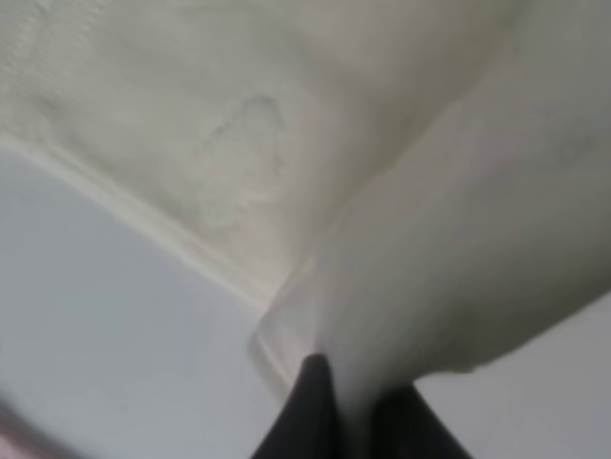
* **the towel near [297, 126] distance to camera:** 19 cm.
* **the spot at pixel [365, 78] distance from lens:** 19 cm.
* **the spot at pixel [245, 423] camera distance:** 20 cm.
